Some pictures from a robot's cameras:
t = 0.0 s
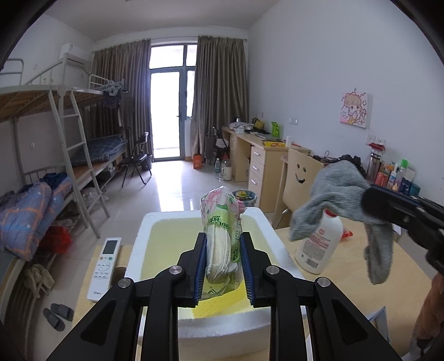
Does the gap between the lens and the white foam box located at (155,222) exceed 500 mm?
no

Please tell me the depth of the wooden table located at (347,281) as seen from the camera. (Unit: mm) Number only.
281

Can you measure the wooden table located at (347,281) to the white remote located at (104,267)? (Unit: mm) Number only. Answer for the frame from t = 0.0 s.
548

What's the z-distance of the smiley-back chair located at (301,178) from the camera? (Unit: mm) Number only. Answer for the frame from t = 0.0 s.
982

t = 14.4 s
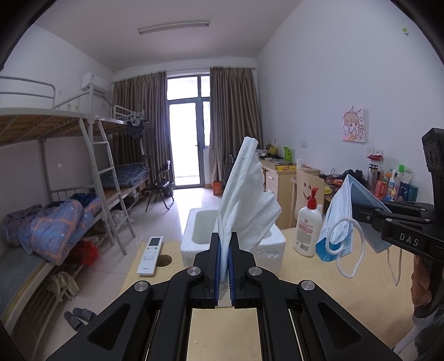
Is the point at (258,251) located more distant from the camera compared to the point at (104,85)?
no

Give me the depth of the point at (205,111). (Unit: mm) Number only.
3484

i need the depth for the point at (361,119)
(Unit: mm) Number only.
996

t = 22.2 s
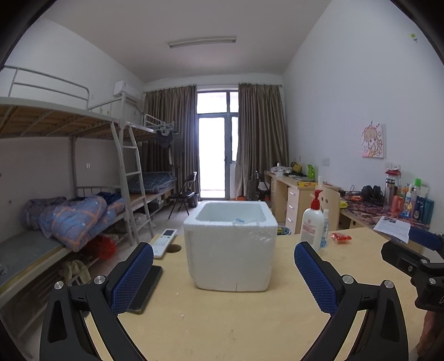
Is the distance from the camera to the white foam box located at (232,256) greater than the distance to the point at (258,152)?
no

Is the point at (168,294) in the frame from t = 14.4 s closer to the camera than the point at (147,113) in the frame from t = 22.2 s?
yes

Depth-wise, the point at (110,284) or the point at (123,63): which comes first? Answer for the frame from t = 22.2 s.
point at (110,284)

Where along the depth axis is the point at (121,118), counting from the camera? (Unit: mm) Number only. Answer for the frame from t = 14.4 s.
2241

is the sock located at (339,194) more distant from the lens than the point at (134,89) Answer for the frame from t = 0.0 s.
no

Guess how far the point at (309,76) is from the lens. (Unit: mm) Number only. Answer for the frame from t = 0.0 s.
1379

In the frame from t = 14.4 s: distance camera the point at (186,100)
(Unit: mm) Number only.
3355

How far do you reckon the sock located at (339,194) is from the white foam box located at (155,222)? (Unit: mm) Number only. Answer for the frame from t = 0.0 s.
211

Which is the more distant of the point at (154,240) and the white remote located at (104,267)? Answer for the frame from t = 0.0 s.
white remote located at (104,267)

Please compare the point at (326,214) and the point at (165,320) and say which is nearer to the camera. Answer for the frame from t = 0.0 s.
point at (165,320)

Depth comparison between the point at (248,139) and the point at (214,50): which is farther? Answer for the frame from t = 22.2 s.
point at (248,139)

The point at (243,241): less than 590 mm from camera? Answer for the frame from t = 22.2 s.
yes

